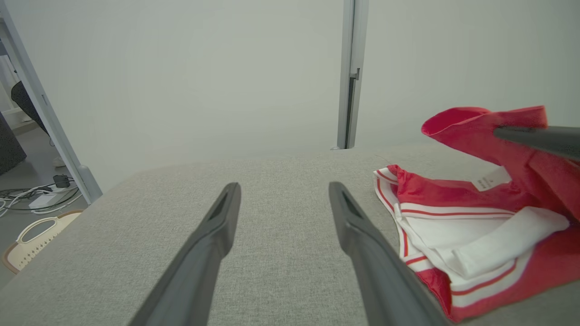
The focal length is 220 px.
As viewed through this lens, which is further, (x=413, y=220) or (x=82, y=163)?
(x=82, y=163)

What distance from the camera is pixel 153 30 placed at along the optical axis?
61.2 cm

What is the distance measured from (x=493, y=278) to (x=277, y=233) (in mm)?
201

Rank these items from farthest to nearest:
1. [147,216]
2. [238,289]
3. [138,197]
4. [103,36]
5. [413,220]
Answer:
[103,36], [138,197], [147,216], [413,220], [238,289]

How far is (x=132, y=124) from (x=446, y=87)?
3.437ft

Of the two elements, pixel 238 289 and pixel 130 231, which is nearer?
pixel 238 289

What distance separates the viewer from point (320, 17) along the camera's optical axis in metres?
0.62

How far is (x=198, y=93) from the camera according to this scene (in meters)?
0.70

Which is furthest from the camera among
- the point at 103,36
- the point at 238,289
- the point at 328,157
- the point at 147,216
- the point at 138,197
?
the point at 103,36

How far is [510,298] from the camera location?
0.563ft

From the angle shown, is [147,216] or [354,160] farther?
[354,160]

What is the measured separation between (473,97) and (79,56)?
124.7 centimetres

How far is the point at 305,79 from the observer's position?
69.4 cm

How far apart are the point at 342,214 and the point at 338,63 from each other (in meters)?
0.70

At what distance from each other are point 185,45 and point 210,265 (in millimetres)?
751

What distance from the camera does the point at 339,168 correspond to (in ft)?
1.29

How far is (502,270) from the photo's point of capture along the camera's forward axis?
176 millimetres

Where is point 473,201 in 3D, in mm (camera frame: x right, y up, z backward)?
(225, -35, -263)

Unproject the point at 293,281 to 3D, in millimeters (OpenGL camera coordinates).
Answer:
(3, -103, -210)

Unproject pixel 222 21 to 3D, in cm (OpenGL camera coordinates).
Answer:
(-19.0, 42.9, -61.2)

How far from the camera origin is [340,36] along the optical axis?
64.2 centimetres

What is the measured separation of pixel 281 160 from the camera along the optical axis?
0.45 meters

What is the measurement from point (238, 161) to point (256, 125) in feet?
1.10
